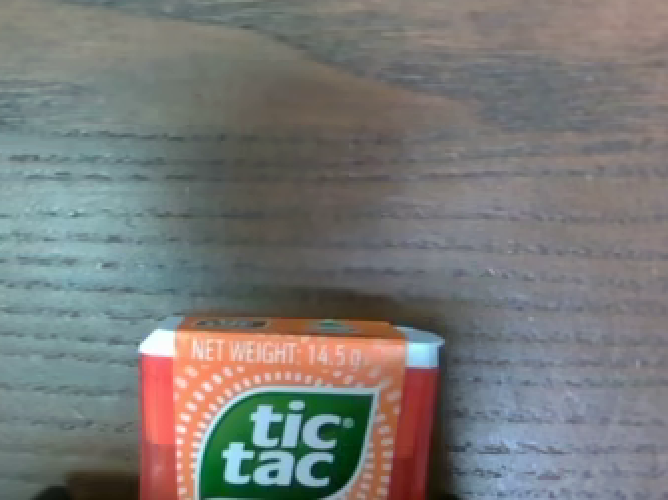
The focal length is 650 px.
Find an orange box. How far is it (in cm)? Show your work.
Location: (286, 399)
Edge pixels: (141, 483), (424, 486)
Size in pixels = √((424 - 141)² + (486 - 483)²) = 283 px
Physical size ≈ 3.6 cm
Distance = focal length · physical size / size in pixels = 650 · 3.6 / 283 = 8.3 cm
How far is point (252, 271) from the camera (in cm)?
9.0
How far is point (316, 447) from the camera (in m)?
0.081
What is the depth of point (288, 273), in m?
0.090
